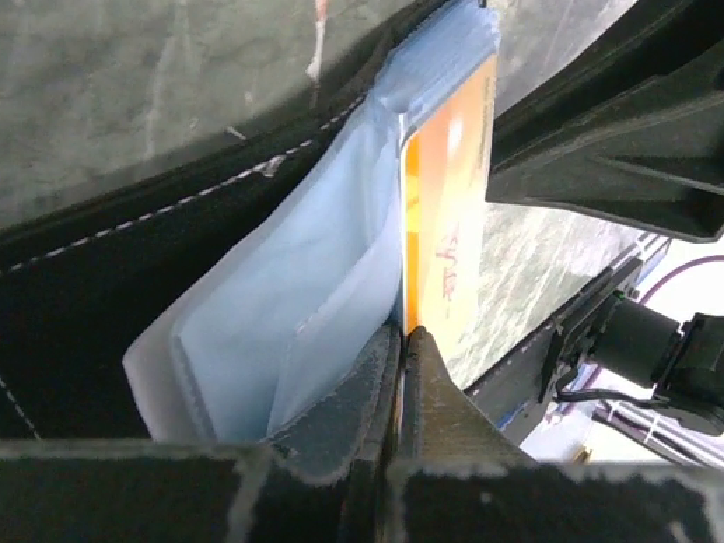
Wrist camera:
By my estimate, the spot at <185, 221> is 11.5 cm from the camera.
By my estimate, the spot at <199, 427> is 10.1 cm from the camera.
By my estimate, the spot at <80, 160> is 10.6 cm from the camera.
